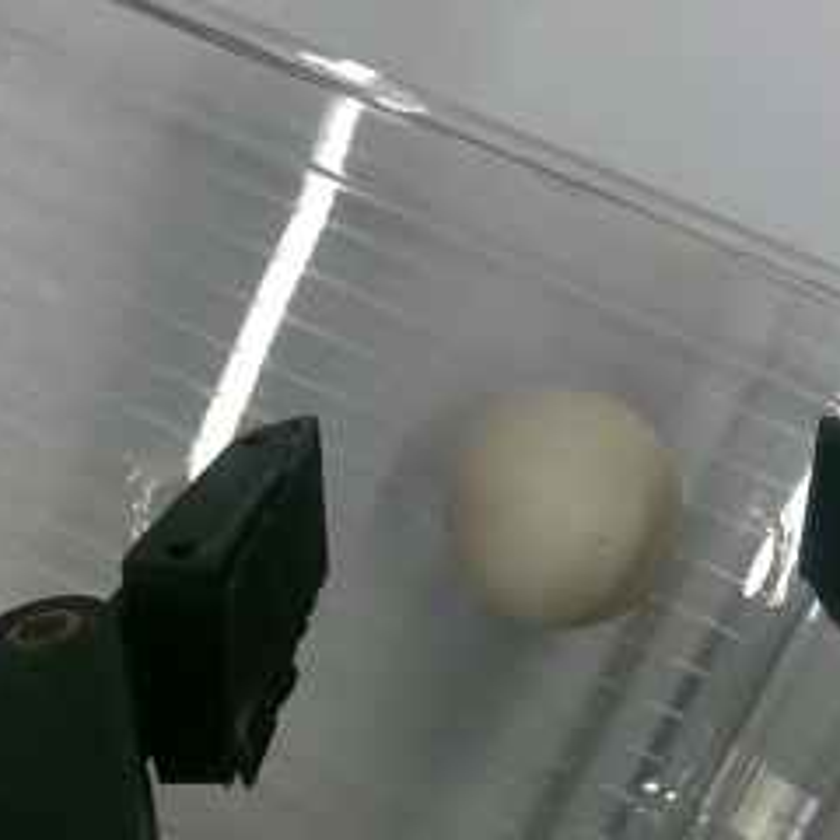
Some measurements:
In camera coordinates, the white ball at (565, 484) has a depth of 6 inches.
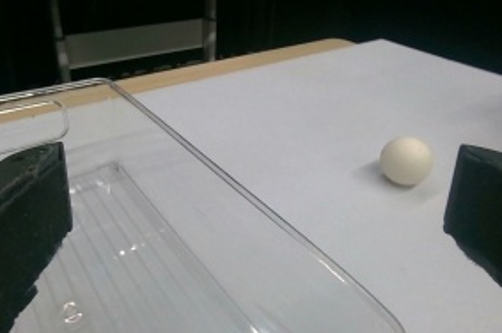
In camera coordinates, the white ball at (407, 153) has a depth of 12 inches.
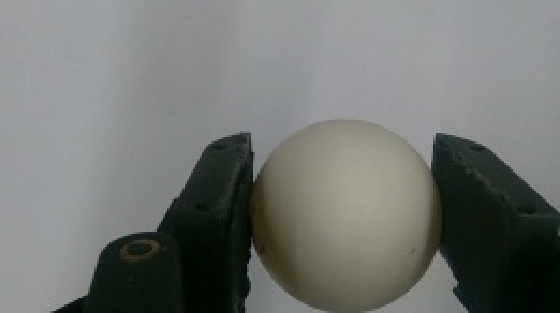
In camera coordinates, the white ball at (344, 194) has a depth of 3 inches.
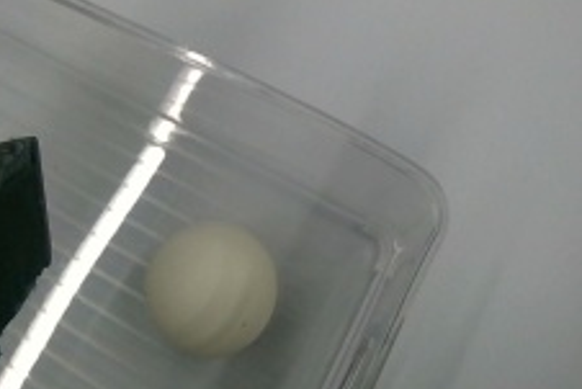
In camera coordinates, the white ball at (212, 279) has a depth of 7 inches.
